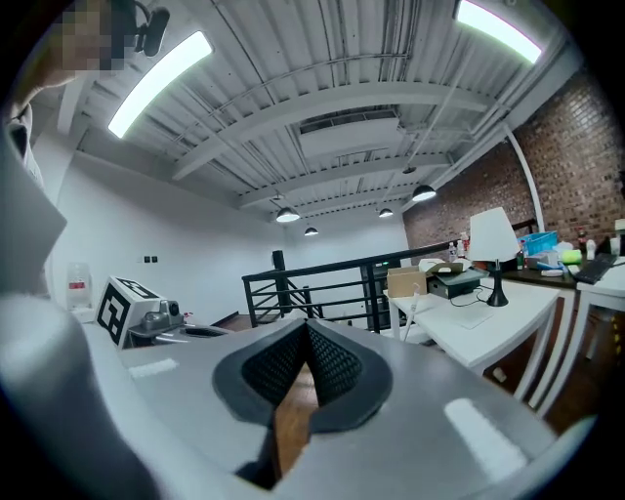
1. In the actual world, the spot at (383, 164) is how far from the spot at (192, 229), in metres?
4.369 metres
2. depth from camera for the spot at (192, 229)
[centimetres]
238.0 centimetres
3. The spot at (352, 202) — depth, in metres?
5.231 metres
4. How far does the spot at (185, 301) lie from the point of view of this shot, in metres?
1.985 metres
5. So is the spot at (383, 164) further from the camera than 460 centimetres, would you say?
Nope
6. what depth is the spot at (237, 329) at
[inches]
92.5 inches
